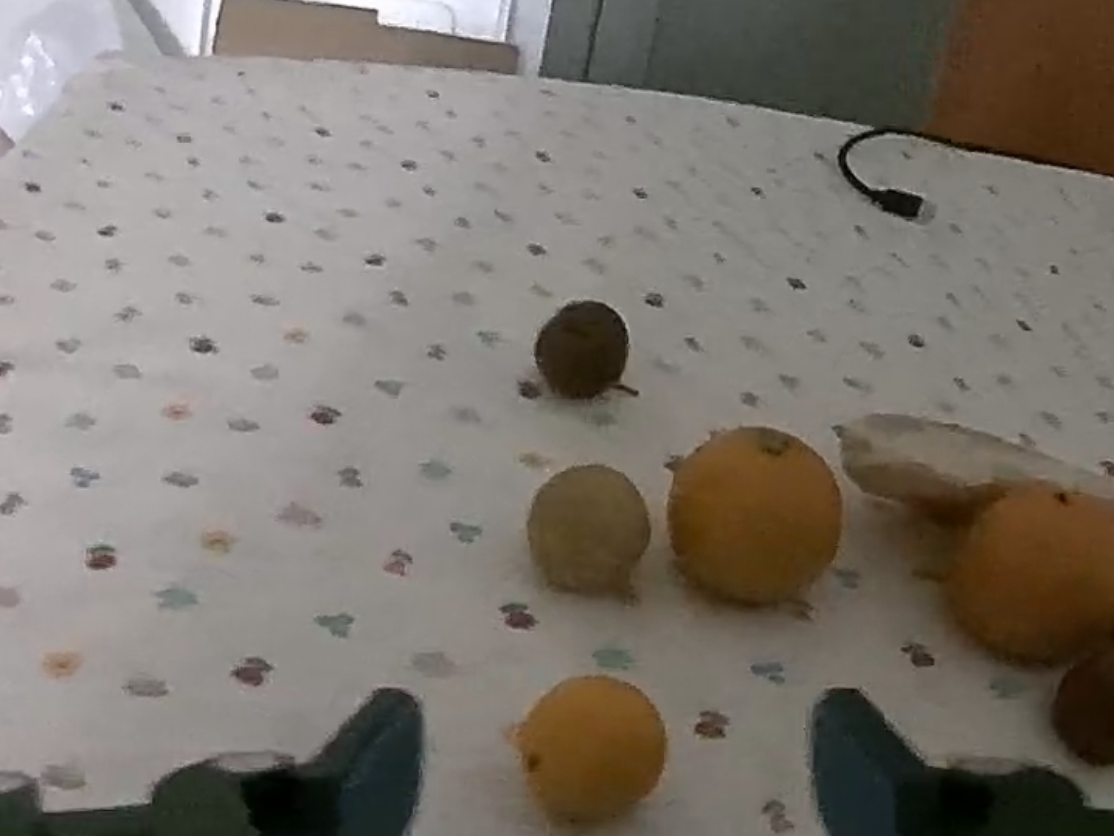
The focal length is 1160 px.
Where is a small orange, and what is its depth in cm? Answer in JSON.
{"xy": [593, 746], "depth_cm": 18.7}
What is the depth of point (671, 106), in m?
0.53
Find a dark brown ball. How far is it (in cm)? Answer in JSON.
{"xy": [579, 345], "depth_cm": 29.9}
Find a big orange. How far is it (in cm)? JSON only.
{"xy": [757, 515], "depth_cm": 23.7}
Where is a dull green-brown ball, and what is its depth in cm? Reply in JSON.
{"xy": [587, 529], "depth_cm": 23.6}
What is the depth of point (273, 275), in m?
0.33
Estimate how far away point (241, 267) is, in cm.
33.2
